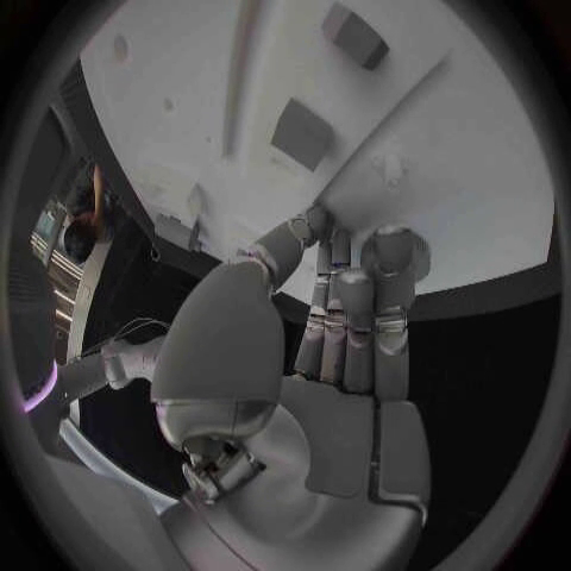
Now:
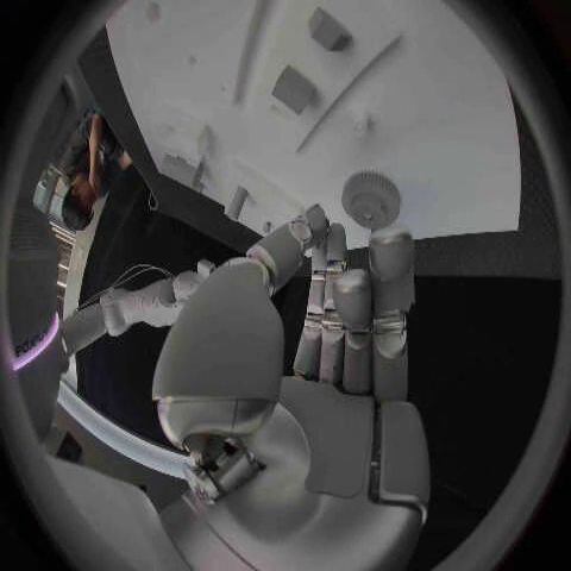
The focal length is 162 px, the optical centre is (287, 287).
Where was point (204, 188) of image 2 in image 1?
[203, 246]
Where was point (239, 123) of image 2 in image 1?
[234, 179]
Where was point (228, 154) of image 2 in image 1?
[226, 214]
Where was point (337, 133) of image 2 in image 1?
[359, 187]
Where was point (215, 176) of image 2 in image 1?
[214, 235]
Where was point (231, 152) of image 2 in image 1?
[228, 212]
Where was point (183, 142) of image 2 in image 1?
[174, 202]
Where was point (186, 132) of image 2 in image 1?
[174, 193]
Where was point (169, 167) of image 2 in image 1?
[163, 227]
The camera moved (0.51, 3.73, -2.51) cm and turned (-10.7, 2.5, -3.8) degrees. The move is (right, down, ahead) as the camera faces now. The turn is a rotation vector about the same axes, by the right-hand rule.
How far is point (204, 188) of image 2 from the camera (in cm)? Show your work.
Same point in image 1: (203, 246)
Lens distortion: too large to triangulate
Estimated depth: about 27.1 cm
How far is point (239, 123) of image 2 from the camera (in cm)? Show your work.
Same point in image 1: (234, 179)
Lens distortion: too large to triangulate
Estimated depth: about 12.6 cm
